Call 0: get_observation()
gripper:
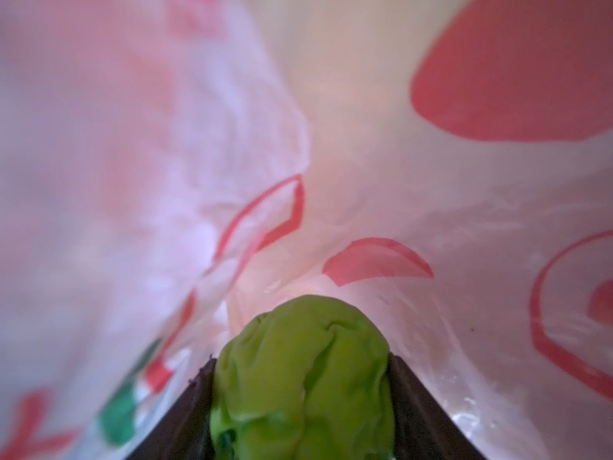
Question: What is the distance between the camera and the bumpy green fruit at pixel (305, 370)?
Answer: Roughly 2.8 in

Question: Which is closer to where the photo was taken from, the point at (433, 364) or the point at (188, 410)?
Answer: The point at (188, 410)

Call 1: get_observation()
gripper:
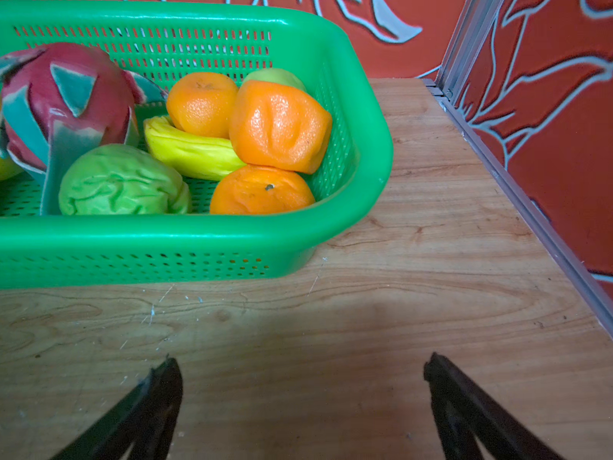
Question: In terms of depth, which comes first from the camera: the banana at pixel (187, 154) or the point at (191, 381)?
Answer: The point at (191, 381)

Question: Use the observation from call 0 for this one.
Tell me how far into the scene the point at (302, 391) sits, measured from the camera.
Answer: Roughly 2.7 in

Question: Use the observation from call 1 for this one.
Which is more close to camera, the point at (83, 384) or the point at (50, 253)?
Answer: The point at (50, 253)

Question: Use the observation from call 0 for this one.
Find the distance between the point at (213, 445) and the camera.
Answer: Roughly 2.8 in

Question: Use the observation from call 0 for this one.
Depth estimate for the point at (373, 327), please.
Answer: Roughly 3.4 in

